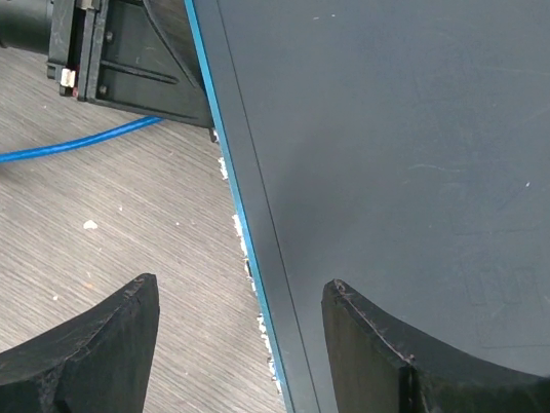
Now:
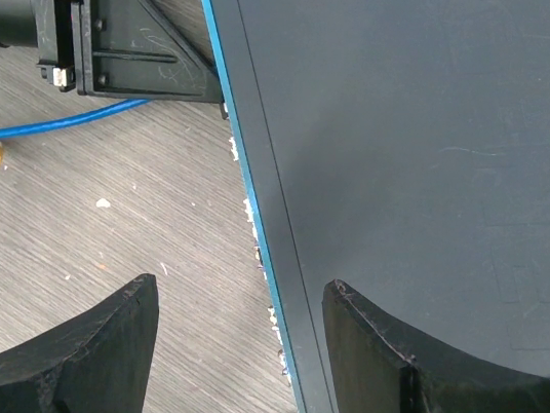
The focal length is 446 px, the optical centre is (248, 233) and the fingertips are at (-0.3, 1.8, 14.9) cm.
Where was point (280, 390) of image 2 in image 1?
[265, 400]
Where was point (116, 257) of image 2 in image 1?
[103, 276]
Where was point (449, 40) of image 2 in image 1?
[414, 71]
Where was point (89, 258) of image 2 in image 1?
[77, 278]
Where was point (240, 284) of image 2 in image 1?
[224, 298]
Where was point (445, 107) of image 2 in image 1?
[412, 129]
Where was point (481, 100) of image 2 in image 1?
[444, 123]
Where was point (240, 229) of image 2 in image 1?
[222, 246]
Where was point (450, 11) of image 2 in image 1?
[414, 46]
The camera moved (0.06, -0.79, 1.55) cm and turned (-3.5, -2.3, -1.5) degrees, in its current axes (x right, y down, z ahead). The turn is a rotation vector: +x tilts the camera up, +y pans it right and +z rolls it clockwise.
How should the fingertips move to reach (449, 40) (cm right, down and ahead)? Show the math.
Same point in image 1: (414, 71)
Lens distortion: small
Corrected for the turn = (414, 71) rotated by (3.5, 2.3, 1.5) degrees = (444, 41)
Parallax in x = 444 - 449 = -5 px, too small to triangulate
Depth ≈ 23.1 cm
Right of the camera ≈ 10.6 cm
Down from the camera ≈ -10.1 cm
From the fingertips = (right, down, depth) - fingertips = (10.6, -10.1, 23.1) - (-0.3, 1.8, 14.9) = (10.9, -11.9, 8.2) cm
Is that point where the fingertips would close? no
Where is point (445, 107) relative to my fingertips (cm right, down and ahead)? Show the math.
Same point in image 1: (412, 129)
Lens distortion: small, but there's too little parallax to triangulate reliably
Depth ≈ 23.4 cm
Right of the camera ≈ 10.5 cm
Down from the camera ≈ -6.7 cm
From the fingertips = (right, down, depth) - fingertips = (10.5, -6.7, 23.4) - (-0.3, 1.8, 14.9) = (10.8, -8.5, 8.5) cm
Is that point where the fingertips would close? no
